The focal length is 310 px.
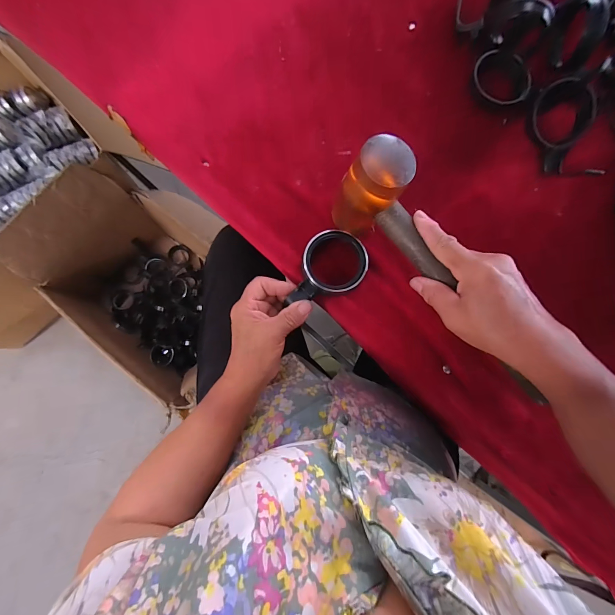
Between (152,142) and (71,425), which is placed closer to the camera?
(152,142)

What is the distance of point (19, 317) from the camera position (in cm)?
92.6

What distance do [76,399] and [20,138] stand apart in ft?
2.626

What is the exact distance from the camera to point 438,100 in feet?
1.302

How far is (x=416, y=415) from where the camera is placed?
438 millimetres

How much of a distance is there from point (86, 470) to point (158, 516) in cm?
106.8

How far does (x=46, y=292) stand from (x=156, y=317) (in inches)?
11.18

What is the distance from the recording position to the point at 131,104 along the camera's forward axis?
0.388 metres

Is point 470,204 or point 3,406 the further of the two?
point 3,406

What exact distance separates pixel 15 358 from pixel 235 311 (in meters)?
1.109

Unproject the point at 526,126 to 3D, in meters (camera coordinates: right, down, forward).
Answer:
(0.271, -0.224, 0.380)

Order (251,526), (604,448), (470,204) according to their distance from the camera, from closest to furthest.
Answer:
(251,526)
(604,448)
(470,204)

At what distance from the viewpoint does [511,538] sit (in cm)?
21.8

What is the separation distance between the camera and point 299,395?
398 millimetres

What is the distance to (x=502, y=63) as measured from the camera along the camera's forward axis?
0.402m

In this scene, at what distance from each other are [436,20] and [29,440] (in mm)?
1524

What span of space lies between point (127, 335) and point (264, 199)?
85.1 centimetres

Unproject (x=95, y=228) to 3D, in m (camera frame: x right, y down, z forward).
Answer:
(-0.594, -0.222, 0.861)

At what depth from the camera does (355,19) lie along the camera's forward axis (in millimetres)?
418

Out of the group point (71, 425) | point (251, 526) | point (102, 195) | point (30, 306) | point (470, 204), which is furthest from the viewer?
point (71, 425)

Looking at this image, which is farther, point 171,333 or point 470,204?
point 171,333

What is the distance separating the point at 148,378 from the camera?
33.66 inches

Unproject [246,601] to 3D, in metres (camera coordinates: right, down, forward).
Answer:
(-0.036, 0.171, 0.179)
